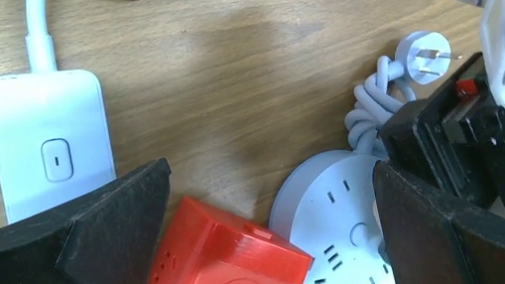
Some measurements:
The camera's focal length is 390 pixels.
Q1. If the plug at x=424, y=51 tows the red cube socket at x=227, y=278 behind it, which way is the pair heading in the image, left or right?
A1. right

Q2. Counting pixel columns from the left edge, does the red cube socket at x=227, y=278 sit in a lower-numbered column than the plug at x=424, y=51?
A2. yes

Q3. Which of the red cube socket at x=227, y=278 or the plug at x=424, y=51 sits with a smaller gap to the image's lower border?
A3. the red cube socket

Q4. In a coordinate system for this image where y increases upward, would the red cube socket at x=227, y=278 get a higher y value than the plug at x=424, y=51?
A4. no

